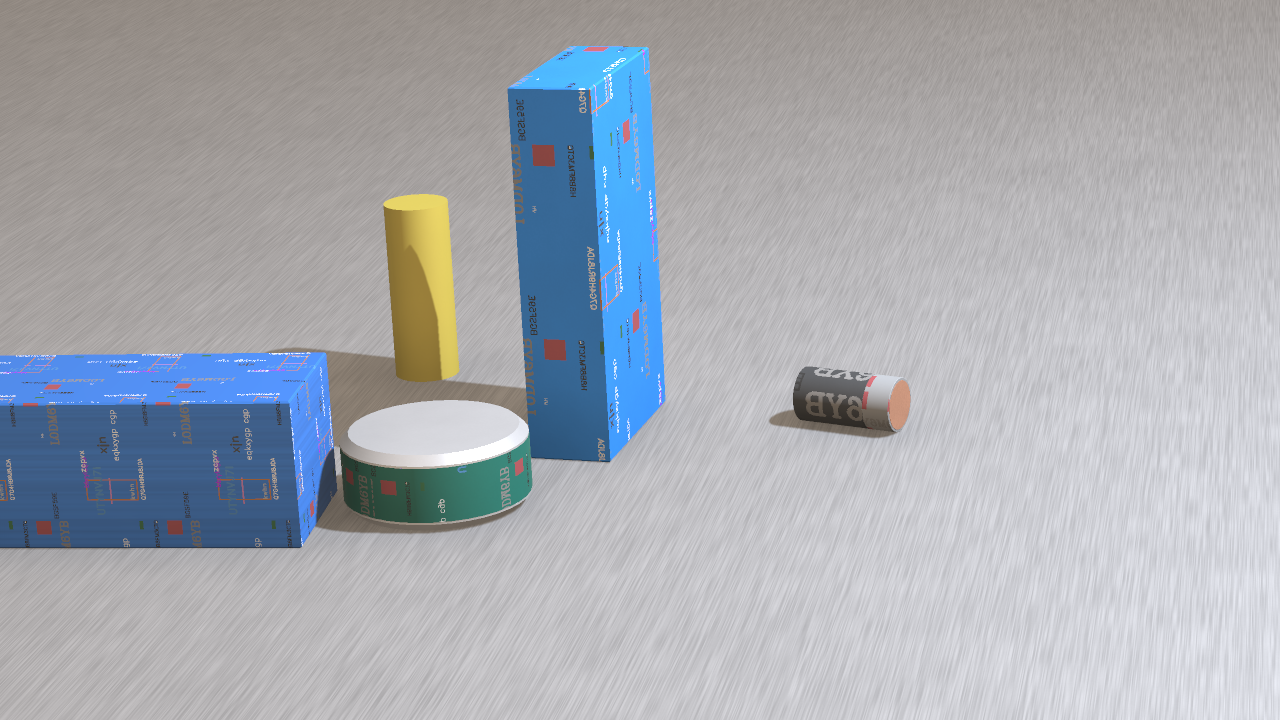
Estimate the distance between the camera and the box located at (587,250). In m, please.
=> 1.4m, roughly.
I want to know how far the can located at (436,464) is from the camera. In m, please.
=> I'd say 1.3m.
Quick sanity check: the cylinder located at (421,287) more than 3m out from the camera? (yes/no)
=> No.
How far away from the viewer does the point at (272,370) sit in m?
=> 1.4m.
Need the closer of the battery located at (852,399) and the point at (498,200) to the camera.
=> Looks like the battery located at (852,399).
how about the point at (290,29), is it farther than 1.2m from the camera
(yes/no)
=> Yes.
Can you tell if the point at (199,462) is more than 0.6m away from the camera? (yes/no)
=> Yes.
